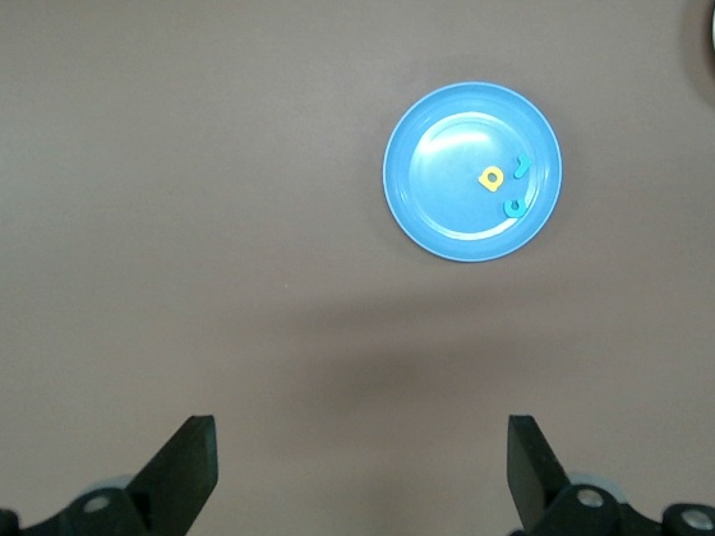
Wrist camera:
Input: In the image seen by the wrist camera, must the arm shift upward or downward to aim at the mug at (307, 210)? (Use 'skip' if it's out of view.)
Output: skip
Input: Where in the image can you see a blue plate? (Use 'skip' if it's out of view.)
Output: (442, 201)
